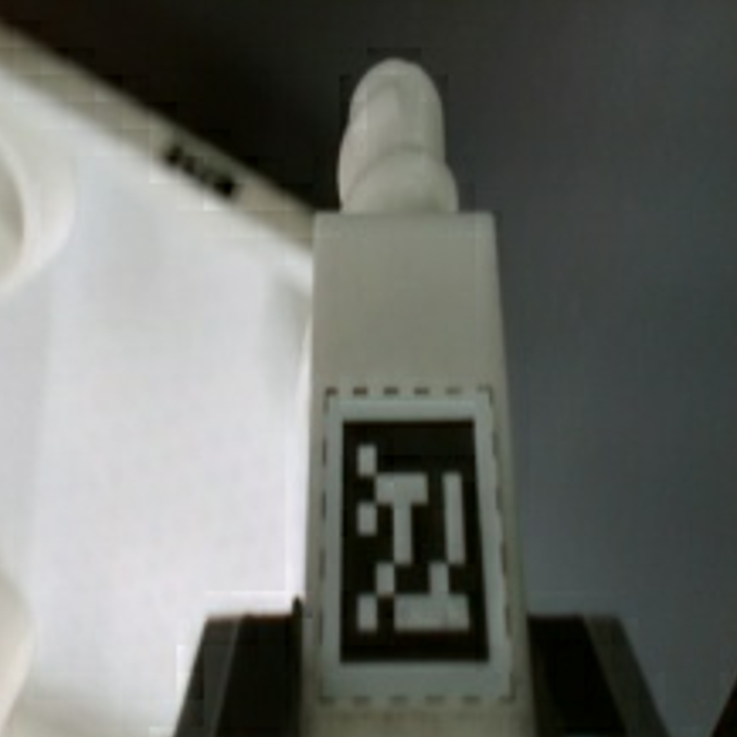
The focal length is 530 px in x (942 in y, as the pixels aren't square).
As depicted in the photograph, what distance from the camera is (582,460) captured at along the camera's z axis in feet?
0.692

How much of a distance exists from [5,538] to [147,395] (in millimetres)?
68

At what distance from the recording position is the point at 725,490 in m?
0.216

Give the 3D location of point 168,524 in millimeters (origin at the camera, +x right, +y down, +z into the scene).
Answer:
(-77, 34, 209)

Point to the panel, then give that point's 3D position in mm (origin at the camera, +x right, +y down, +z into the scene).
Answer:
(123, 368), at (-88, 0, 194)

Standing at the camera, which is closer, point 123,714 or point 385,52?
point 385,52

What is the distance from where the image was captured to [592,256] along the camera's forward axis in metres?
0.194

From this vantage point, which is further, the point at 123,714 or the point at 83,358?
the point at 123,714

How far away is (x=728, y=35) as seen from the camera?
0.180m

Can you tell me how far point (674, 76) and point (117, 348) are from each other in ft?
0.657

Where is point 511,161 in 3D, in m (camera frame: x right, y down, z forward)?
(0.050, -0.040, 0.186)

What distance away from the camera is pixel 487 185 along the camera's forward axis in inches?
7.39

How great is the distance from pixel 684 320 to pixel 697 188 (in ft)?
0.092

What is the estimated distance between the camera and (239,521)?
209 mm

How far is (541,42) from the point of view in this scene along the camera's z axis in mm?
178

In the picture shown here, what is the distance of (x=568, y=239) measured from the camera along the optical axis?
193 mm

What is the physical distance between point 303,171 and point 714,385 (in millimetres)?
163
